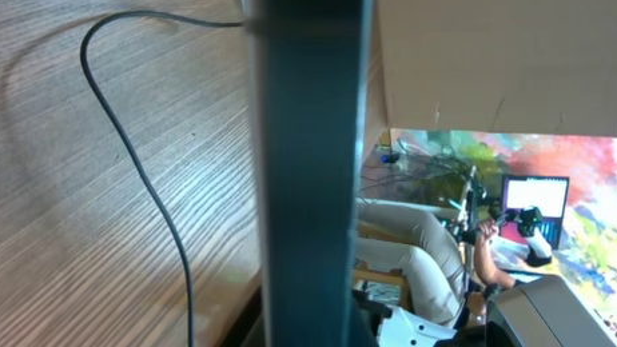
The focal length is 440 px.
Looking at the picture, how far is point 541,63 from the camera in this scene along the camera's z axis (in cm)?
75.1

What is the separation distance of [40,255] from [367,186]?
2301 millimetres

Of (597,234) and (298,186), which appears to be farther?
(597,234)

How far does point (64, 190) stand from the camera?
317 mm

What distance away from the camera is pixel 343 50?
0.142 feet

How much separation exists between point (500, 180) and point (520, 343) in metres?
2.43

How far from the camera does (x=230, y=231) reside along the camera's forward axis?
501 mm

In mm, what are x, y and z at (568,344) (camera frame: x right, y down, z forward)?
(73, 48, 120)

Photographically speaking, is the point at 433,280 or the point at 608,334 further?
the point at 433,280

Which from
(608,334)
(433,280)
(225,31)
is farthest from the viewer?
(433,280)

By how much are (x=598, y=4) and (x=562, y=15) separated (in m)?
0.05

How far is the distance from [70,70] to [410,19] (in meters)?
0.67

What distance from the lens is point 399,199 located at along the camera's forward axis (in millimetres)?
2434

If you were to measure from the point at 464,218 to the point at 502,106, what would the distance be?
1384 millimetres

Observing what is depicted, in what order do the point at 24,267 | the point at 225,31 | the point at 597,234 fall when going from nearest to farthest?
1. the point at 24,267
2. the point at 225,31
3. the point at 597,234

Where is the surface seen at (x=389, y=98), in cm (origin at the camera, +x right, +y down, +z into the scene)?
(17.8, -16.7, 94.9)

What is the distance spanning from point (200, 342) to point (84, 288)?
6.91 inches

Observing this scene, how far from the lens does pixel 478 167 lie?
2412mm

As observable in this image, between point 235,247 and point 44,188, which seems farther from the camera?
point 235,247

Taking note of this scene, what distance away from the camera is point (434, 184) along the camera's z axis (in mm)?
2393

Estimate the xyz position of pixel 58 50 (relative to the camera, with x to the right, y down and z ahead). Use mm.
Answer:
(-174, -86, 298)

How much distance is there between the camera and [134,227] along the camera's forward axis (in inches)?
14.82

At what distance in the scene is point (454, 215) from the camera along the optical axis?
82.94 inches
